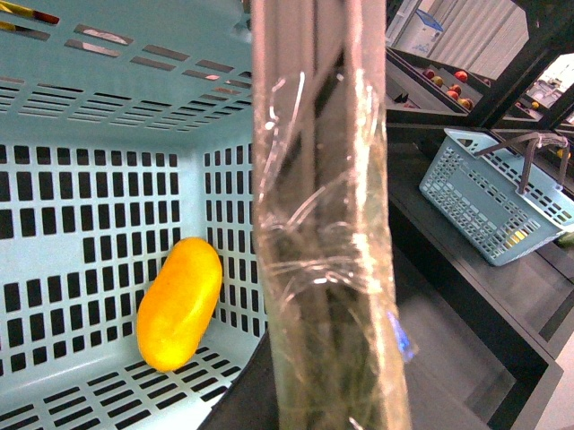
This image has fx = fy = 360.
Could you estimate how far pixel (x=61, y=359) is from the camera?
Approx. 30.1 cm
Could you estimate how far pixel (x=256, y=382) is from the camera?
Approx. 7.5 cm
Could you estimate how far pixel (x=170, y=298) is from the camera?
Approx. 30.9 cm
